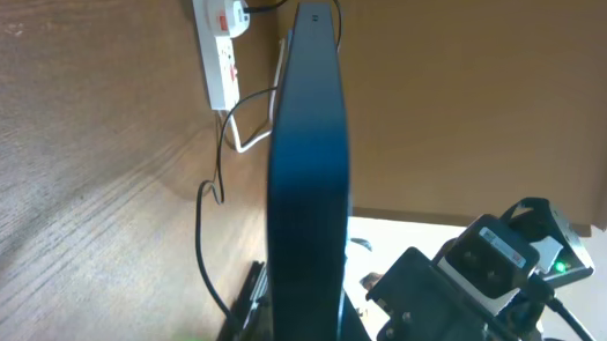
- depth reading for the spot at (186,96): 477 millimetres
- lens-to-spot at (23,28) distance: 261 millimetres
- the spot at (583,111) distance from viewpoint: 779 millimetres
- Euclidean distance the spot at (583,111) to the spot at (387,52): 436 millimetres
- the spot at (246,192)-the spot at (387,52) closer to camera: The spot at (246,192)
